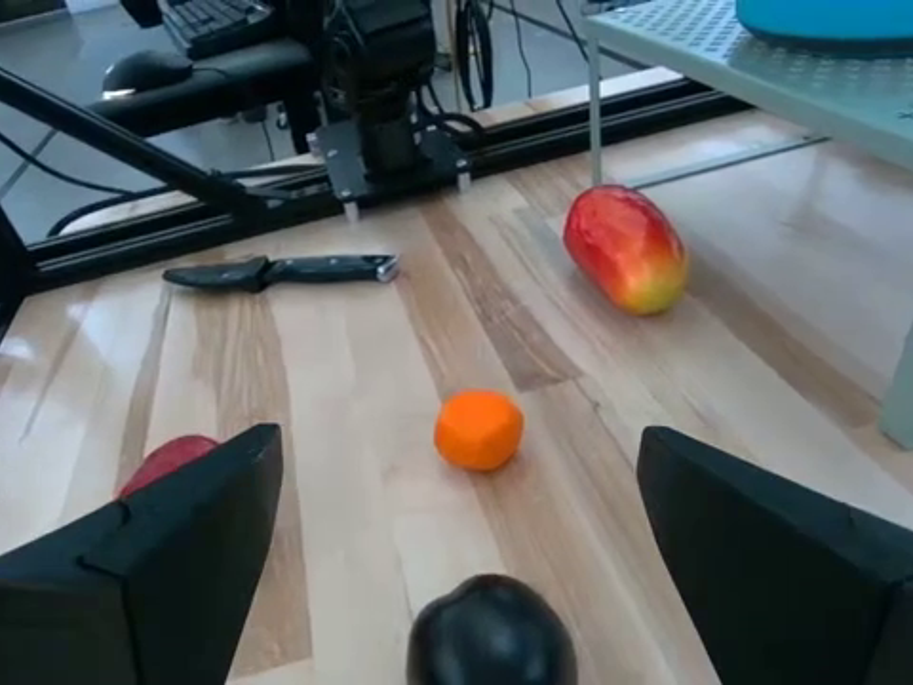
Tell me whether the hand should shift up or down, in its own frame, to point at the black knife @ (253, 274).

Down.

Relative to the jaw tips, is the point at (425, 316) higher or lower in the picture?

Higher.

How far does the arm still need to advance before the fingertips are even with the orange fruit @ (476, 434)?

6.5 inches.

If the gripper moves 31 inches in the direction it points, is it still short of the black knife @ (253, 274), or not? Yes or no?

No.

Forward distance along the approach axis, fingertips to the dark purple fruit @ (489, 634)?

2.4 inches.

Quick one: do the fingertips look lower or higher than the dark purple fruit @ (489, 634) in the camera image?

Higher.

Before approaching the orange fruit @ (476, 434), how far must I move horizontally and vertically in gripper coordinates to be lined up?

0.9 inches to the right, 3.4 inches down.

